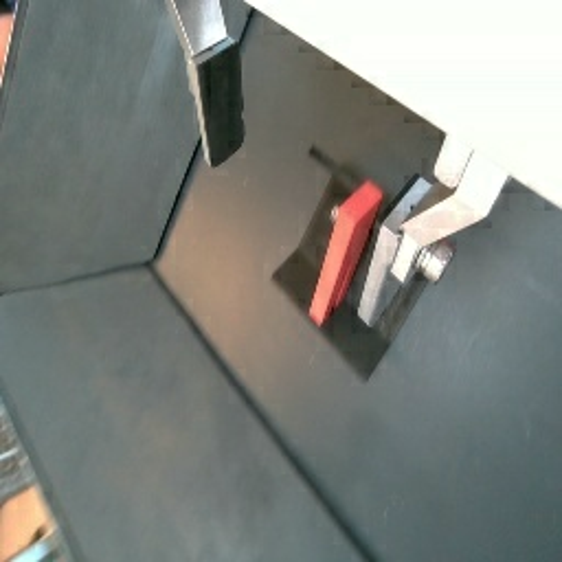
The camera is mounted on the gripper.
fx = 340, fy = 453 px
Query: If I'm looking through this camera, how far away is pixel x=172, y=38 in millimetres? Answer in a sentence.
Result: It's roughly 382 mm from the lens.
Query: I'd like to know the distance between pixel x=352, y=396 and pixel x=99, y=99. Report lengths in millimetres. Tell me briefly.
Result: Close to 377 mm.
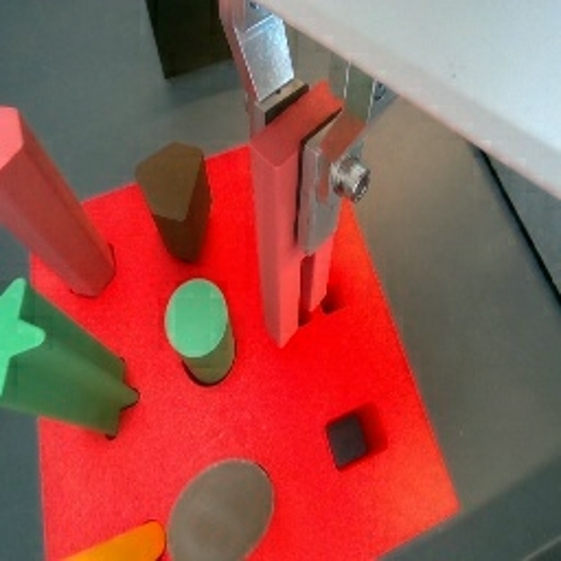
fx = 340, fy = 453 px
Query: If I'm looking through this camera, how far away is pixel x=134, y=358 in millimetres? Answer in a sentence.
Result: It's roughly 222 mm from the lens.
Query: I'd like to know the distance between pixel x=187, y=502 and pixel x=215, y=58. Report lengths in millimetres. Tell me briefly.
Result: Close to 346 mm.
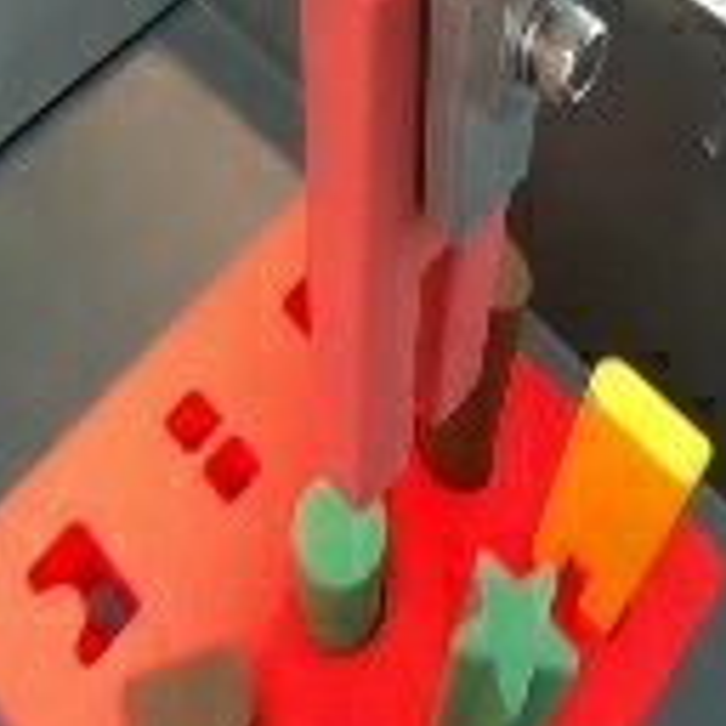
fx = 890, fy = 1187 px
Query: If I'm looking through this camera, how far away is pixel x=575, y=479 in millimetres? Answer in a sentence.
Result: It's roughly 310 mm from the lens.
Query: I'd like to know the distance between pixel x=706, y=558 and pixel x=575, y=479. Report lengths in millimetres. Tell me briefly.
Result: Close to 92 mm.
